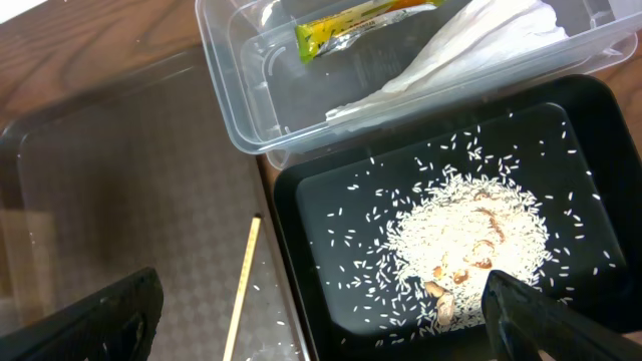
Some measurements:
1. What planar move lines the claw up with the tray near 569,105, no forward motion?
right by 8 in, up by 1 in
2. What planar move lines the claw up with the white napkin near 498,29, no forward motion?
right by 6 in, up by 3 in
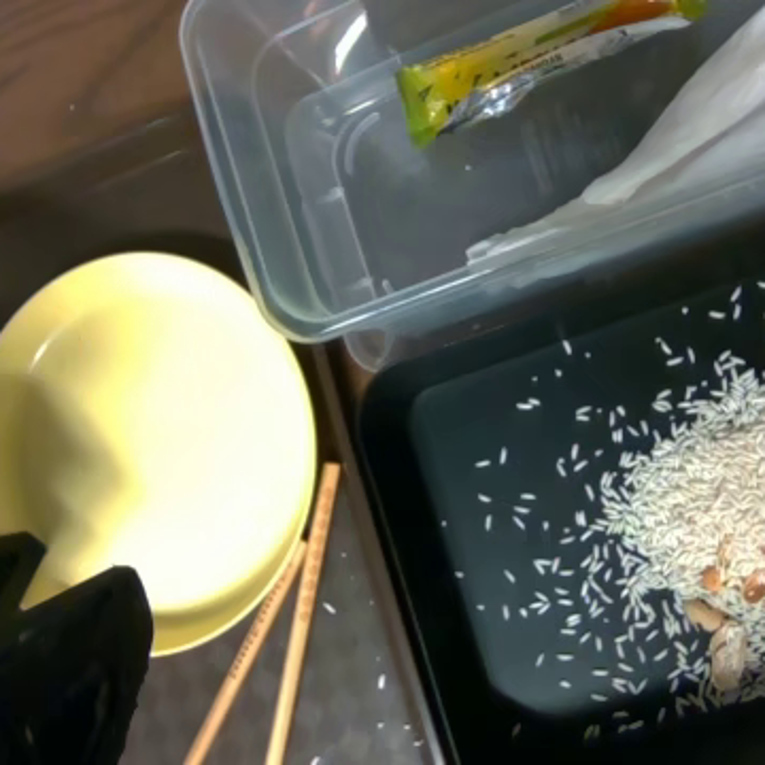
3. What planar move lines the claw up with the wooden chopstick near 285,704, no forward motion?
left by 4 in, down by 8 in
